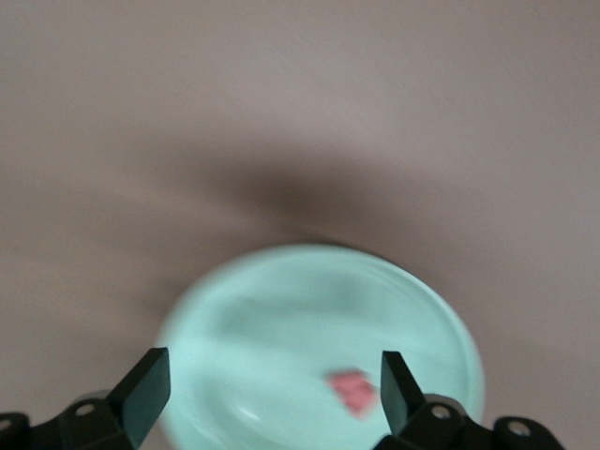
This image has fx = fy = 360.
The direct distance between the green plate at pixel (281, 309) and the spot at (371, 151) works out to 4.5 in.
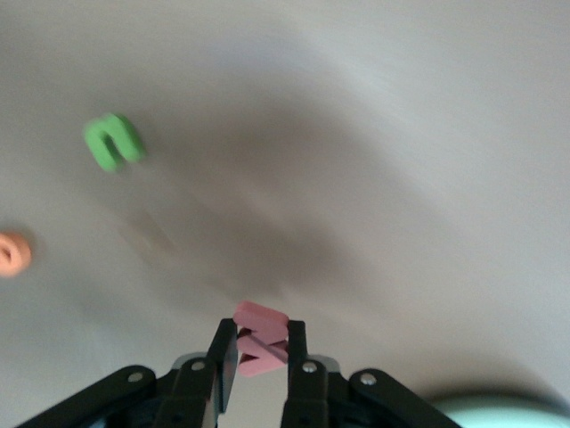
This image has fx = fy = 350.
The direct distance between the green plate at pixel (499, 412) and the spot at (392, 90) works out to 7.5 in.
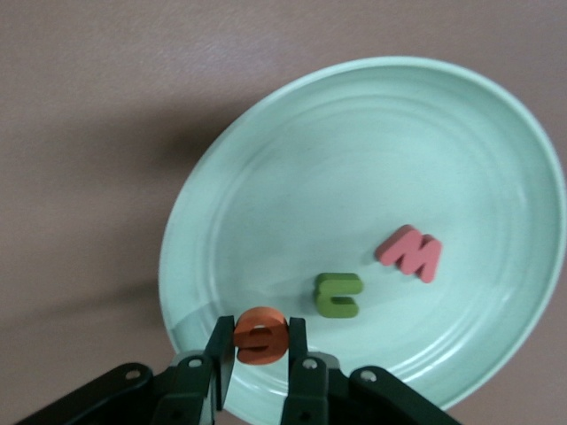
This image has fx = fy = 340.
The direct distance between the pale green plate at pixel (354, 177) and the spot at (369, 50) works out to 2.3 in.
